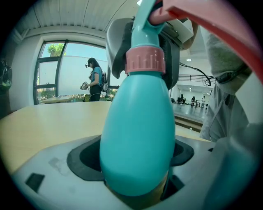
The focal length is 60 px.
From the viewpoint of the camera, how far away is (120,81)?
98.60 inches

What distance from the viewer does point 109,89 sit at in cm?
227.1

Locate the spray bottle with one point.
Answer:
[138,135]

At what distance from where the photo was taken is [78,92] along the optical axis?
1645mm

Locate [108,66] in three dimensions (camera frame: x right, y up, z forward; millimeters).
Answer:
(-911, 1482, 2052)

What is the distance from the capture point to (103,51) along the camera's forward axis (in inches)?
69.74

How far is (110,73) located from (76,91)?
138.6 cm

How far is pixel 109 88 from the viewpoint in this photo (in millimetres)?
2272

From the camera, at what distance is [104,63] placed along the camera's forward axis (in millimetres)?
1913

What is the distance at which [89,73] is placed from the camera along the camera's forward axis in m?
1.717

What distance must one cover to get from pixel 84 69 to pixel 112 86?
1183 millimetres

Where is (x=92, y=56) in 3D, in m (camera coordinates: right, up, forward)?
(-1.401, 1.694, 1.597)

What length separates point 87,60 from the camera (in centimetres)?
153.8
